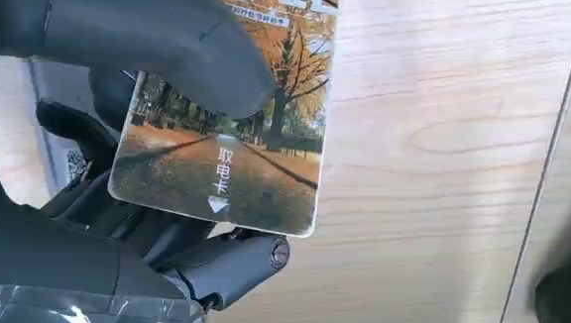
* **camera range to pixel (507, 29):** 18.2 cm
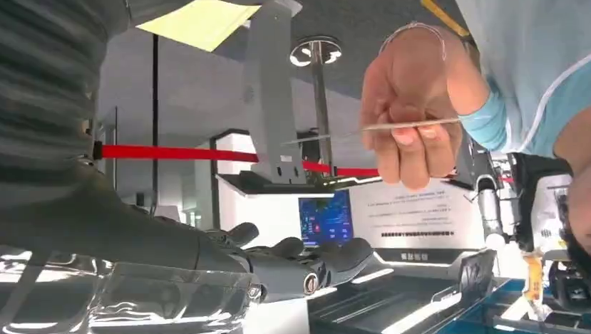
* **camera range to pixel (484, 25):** 64.9 cm
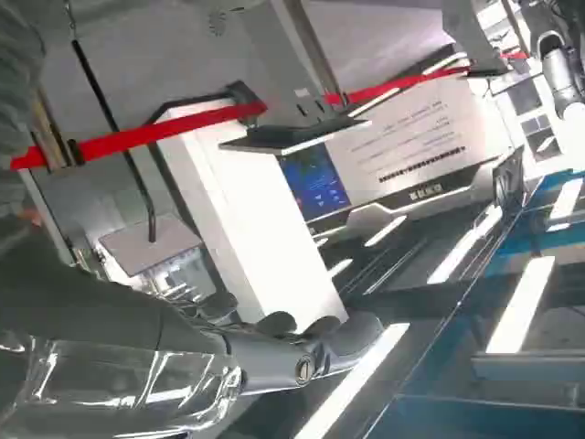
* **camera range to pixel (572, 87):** 164.8 cm
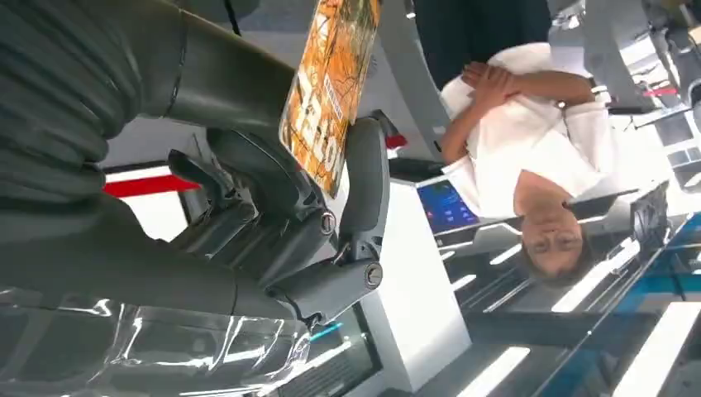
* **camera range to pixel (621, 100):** 299.1 cm
